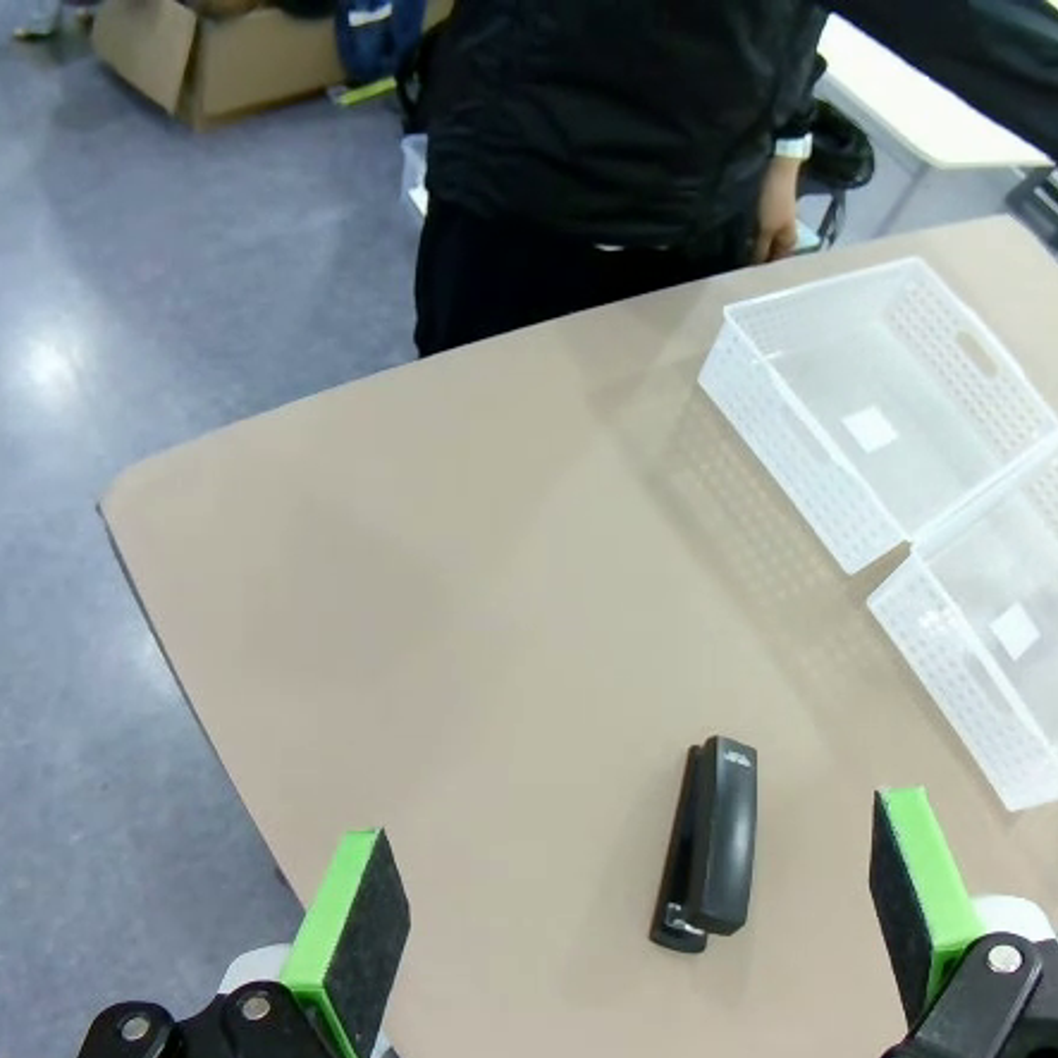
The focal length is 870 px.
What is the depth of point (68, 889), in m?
1.081
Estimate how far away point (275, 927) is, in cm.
115.7
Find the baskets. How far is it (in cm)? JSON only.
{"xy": [786, 466], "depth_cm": 61.4}
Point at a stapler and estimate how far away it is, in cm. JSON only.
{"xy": [712, 841], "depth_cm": 43.4}
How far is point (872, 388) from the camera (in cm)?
72.3
